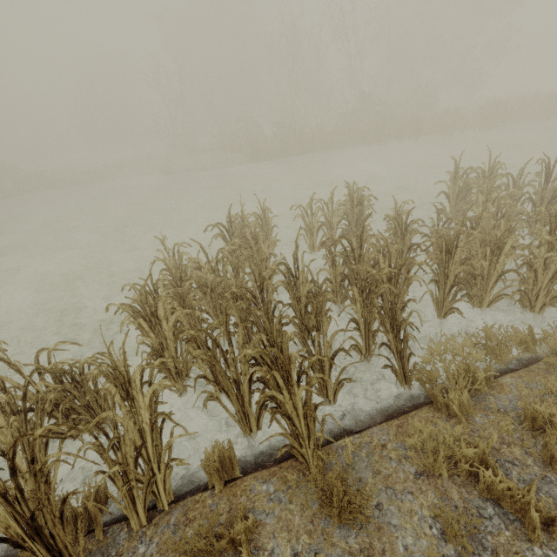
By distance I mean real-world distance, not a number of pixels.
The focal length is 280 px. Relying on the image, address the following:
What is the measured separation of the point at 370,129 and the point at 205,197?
1433 cm

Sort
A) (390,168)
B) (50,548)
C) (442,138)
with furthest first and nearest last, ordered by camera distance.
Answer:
1. (442,138)
2. (390,168)
3. (50,548)

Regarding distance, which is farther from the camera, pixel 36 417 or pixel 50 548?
pixel 36 417

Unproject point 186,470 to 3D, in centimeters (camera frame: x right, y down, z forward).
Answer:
(-112, 234, 340)

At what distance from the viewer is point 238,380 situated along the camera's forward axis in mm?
3299

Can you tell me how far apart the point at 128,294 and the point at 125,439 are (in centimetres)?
592

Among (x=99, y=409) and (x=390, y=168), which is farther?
(x=390, y=168)

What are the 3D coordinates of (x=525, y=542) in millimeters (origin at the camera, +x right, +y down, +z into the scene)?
(1921, 2056, 2168)

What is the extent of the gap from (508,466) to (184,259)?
29.2 feet

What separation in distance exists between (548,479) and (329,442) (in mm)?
1969

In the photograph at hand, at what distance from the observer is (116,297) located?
25.8ft

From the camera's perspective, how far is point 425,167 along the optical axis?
14570 millimetres

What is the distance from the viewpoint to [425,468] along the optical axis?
8.75ft

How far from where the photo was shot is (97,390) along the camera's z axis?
388 centimetres

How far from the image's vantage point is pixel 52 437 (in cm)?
202

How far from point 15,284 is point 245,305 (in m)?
10.5

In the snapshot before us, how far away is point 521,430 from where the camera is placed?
2859 millimetres

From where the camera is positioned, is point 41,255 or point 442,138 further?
point 442,138

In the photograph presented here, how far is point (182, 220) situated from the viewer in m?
13.2

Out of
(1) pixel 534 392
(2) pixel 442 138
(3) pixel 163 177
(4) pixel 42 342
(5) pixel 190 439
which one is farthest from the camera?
(3) pixel 163 177

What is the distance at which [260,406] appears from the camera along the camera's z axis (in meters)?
3.43

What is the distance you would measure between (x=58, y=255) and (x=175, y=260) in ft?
28.5
